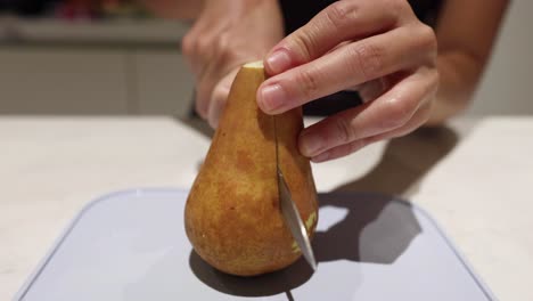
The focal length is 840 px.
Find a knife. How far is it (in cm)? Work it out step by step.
Position in the image: (294, 220)
Edge pixels: (278, 164), (313, 269)
Size in pixels = √((313 - 278)² + (269 - 164)²) = 111 px
True size ≈ 5.5 cm
Distance = focal length × true size / size in pixels = 840 × 5.5 / 111 = 41.6 cm
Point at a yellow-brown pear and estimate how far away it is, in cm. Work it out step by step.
Position in the image: (251, 185)
Edge pixels: (242, 274), (260, 64)
Size in pixels = √((260 - 242)² + (274 - 64)²) = 211 px
True size ≈ 10.6 cm
Distance = focal length × true size / size in pixels = 840 × 10.6 / 211 = 42.2 cm
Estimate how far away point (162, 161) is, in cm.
61.2
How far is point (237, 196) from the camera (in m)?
0.419
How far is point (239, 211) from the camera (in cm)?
41.7
